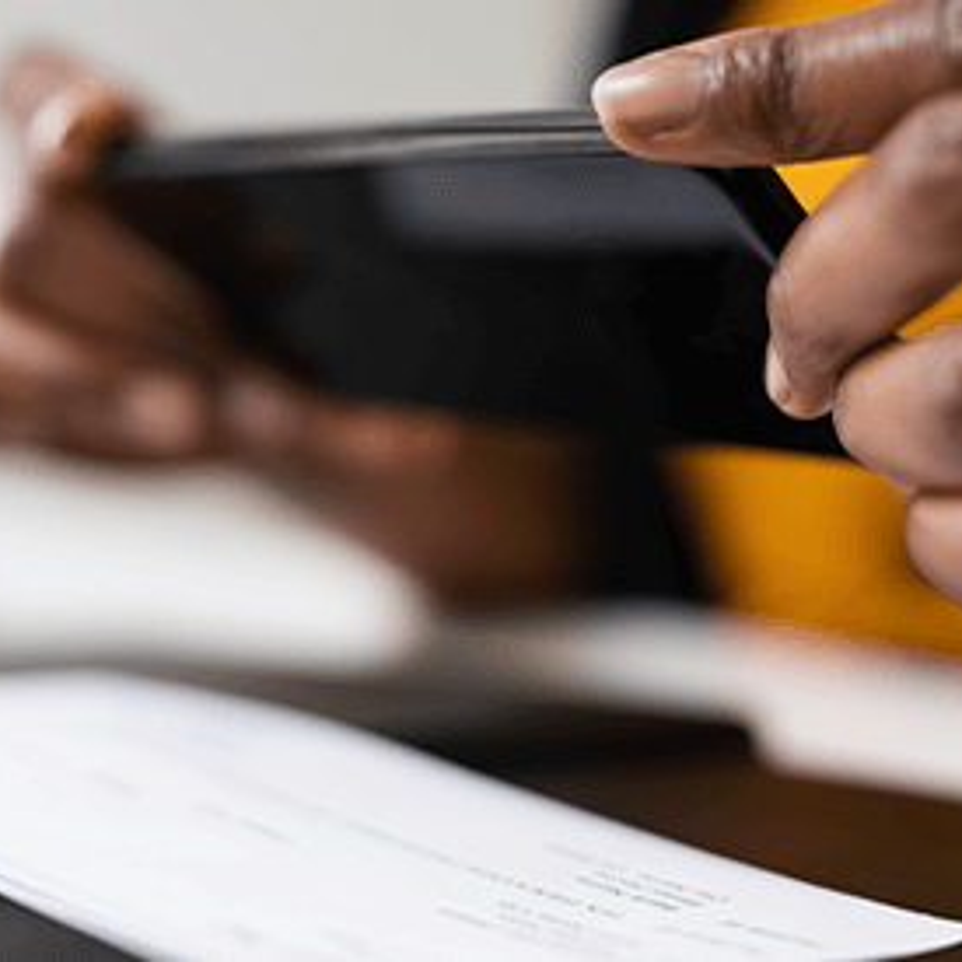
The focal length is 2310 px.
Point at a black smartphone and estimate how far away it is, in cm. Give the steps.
Position in the image: (491, 267)
Opposite edges: (106, 190), (827, 421)
Apparent span = √((827 - 106)² + (421 - 190)²) = 757 px
Physical span ≈ 13.0 cm
Distance = focal length × physical span / apparent span = 2310 × 13.0 / 757 = 39.7 cm
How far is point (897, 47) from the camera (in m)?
0.287
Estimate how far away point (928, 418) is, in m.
0.297
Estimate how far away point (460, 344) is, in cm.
43.3
